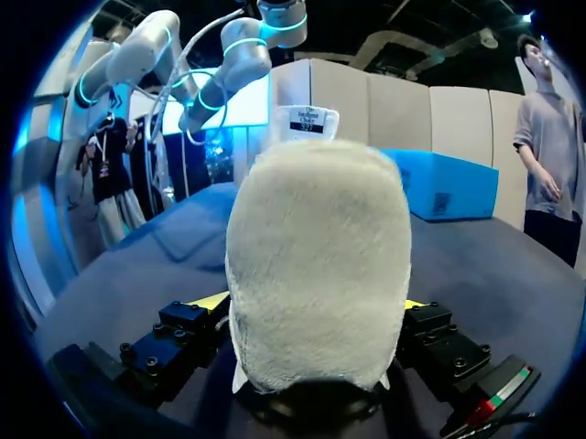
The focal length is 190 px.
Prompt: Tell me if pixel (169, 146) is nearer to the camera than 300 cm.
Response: Yes.

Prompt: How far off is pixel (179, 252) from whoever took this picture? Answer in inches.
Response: 9.3 in.

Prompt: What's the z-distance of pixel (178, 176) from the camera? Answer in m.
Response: 1.948 m.

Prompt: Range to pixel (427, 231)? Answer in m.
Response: 0.297 m.

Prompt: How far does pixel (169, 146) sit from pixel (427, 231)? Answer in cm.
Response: 264.4 cm.

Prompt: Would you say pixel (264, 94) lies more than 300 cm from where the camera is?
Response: No.

